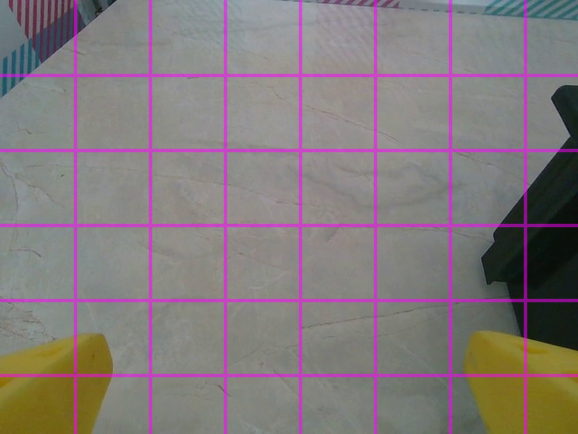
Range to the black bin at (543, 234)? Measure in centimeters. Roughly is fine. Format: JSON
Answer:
{"value_cm": 12}
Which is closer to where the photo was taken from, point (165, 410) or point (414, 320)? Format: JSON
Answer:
{"value": "point (165, 410)"}
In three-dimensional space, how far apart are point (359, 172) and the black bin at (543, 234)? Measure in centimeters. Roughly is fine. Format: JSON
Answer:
{"value_cm": 10}
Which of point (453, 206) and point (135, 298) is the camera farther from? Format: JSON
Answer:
{"value": "point (453, 206)"}
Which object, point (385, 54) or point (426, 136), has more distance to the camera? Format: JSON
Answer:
{"value": "point (385, 54)"}
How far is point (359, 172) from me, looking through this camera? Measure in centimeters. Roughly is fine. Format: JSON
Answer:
{"value_cm": 21}
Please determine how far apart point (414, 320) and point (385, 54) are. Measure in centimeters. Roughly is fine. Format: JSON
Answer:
{"value_cm": 23}
